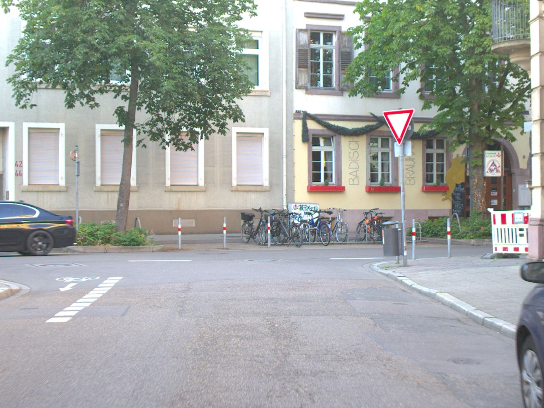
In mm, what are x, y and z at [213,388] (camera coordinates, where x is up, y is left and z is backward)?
(-1420, 458, -9041)

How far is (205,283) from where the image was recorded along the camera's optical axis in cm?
1990

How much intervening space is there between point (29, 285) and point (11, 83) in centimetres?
1938

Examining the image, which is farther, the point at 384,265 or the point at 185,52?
the point at 185,52

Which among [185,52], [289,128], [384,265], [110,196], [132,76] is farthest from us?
[289,128]

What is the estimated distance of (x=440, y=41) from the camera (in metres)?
35.7

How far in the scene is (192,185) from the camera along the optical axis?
41174 mm

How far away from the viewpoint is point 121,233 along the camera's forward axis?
111 feet

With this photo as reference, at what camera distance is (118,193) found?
40091 millimetres

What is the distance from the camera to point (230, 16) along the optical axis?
111 feet

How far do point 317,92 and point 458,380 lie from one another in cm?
3385

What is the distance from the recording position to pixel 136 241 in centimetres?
3353

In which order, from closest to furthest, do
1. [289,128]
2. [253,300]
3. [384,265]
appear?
[253,300], [384,265], [289,128]

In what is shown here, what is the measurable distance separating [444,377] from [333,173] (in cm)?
3387

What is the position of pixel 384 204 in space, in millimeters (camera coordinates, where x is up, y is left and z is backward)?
(-10, -4276, -44281)

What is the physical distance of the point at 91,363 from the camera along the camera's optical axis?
10.6m

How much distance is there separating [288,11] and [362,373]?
111 feet

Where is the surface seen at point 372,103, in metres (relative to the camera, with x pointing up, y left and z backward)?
(3.78, -3.78, -44.07)

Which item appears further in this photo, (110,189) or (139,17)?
(110,189)

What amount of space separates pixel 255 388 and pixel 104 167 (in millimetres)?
31353

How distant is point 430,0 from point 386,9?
13.6 ft

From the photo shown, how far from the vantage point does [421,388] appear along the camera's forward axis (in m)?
9.22

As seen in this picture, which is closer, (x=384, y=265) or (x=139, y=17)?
(x=384, y=265)
